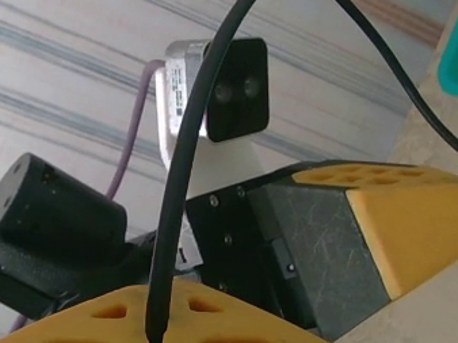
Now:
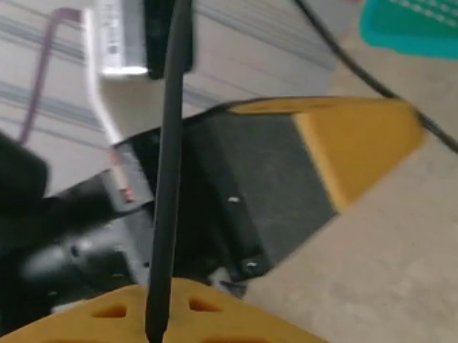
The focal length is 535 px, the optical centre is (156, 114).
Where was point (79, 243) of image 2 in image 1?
hidden
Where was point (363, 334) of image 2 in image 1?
out of view
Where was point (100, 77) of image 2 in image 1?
moved
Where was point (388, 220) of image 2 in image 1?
out of view
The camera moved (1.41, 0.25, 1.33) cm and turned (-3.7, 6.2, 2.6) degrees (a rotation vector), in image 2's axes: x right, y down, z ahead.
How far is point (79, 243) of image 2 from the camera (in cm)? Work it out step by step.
Match in image 1: hidden, so can't triangulate
Estimated depth ≈ 23.7 cm
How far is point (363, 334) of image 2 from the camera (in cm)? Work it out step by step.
Match in image 1: out of view, so can't triangulate
Estimated depth ≈ 54.2 cm
